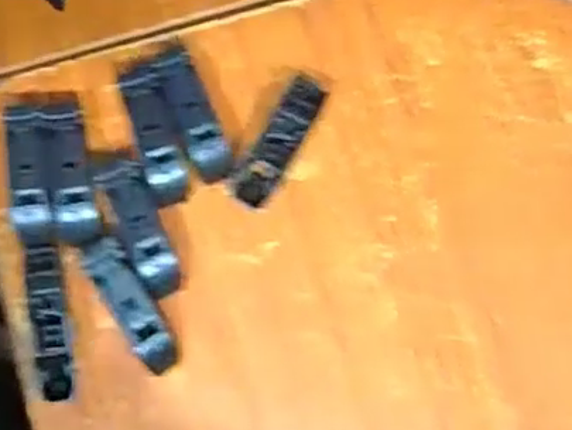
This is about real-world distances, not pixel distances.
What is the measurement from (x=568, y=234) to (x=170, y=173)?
0.518 ft

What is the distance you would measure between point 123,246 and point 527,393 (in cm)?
16.2

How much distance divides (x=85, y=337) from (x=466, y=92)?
0.185 metres

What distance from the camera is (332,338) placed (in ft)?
1.094

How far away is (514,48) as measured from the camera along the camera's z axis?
36.1 cm

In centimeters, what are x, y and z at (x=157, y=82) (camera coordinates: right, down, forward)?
(-5.1, -5.2, 31.7)

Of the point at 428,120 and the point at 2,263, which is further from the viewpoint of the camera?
the point at 428,120

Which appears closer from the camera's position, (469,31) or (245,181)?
(245,181)

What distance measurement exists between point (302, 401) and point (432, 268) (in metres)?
0.072

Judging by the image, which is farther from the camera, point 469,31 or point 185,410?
point 469,31

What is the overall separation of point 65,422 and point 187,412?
46 millimetres

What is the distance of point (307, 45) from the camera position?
342mm

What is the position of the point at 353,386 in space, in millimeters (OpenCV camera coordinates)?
(23, 64, 333)

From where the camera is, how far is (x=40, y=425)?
0.311 m

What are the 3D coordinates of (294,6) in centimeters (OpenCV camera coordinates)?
(0.3, -8.8, 34.4)

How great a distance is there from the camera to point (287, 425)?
32.6 cm

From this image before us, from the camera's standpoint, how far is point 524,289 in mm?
347

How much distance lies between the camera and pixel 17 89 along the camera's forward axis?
1.055ft

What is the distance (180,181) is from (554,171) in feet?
0.493

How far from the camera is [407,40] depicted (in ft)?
1.151

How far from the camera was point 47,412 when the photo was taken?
31.1 cm
